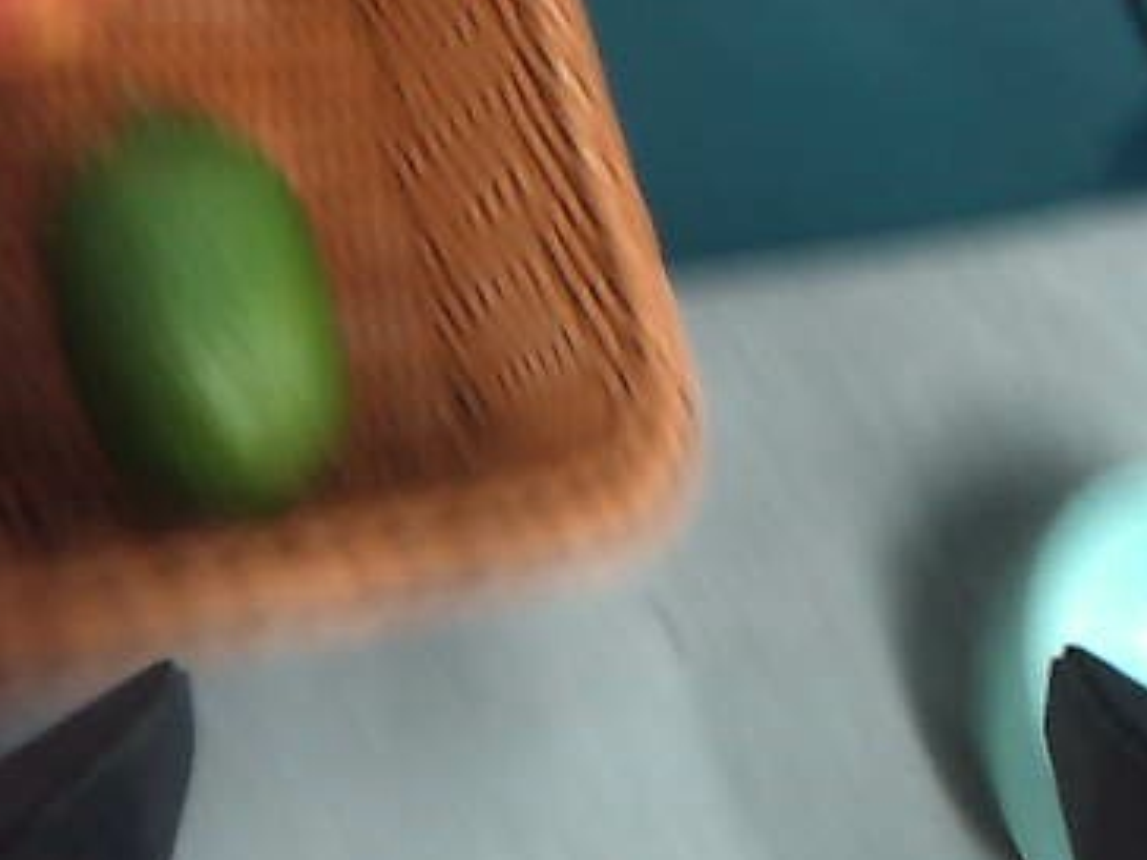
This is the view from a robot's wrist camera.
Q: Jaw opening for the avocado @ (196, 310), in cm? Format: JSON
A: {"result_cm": 5.0}
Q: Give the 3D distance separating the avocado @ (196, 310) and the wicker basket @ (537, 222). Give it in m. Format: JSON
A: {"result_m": 0.082}
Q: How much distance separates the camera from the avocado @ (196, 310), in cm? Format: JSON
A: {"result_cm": 27.0}
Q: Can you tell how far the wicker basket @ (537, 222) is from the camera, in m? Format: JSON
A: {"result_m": 0.321}
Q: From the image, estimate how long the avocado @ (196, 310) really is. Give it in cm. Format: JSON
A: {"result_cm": 8.2}
